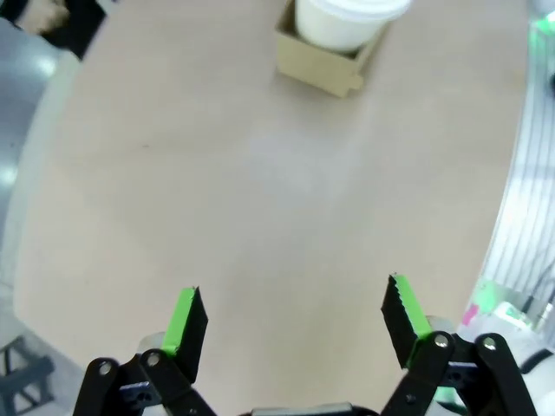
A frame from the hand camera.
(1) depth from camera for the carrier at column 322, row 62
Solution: 277 mm
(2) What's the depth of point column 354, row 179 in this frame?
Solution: 337 mm
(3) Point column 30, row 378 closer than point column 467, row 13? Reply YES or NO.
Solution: NO
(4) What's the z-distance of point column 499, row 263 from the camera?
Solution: 455 mm
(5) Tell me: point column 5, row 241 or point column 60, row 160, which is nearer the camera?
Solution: point column 60, row 160
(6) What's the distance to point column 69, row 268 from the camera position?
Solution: 354 mm
